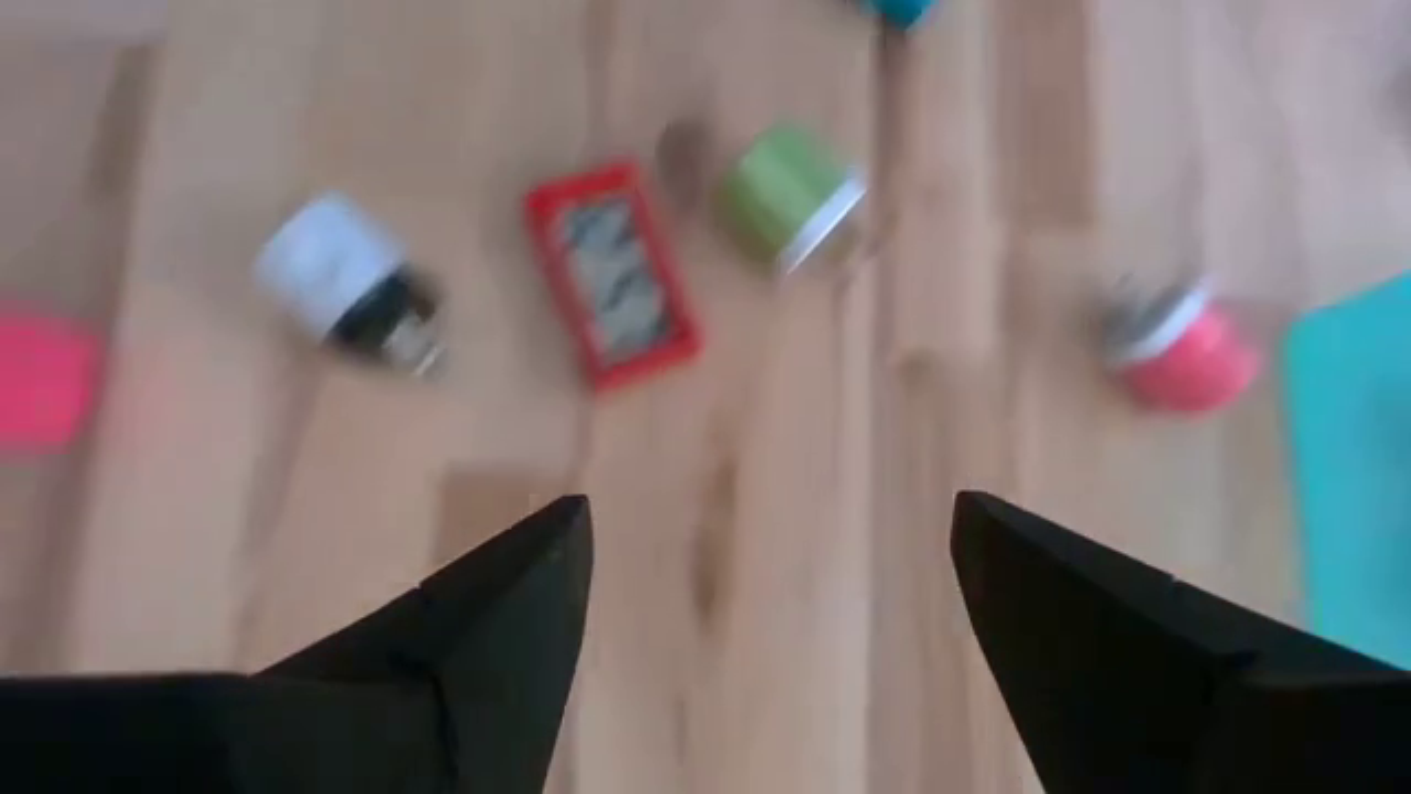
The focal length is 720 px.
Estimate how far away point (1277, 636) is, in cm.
6.4
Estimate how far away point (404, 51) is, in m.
0.222
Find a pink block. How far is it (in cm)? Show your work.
Position in the image: (47, 345)
Edges: (49, 318), (49, 451)
Size in pixels = 451 - 318 = 133 px
Real size: about 3.6 cm
Depth = focal length * real size / size in pixels = 720 * 3.6 / 133 = 19.5 cm
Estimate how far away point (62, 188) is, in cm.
20.1
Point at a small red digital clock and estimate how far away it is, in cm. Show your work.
Position in the image: (609, 265)
Edges: (575, 178), (649, 374)
Size in pixels = sqrt((649 - 575)^2 + (374 - 178)^2) = 210 px
Real size: about 6.2 cm
Depth = focal length * real size / size in pixels = 720 * 6.2 / 210 = 21.3 cm
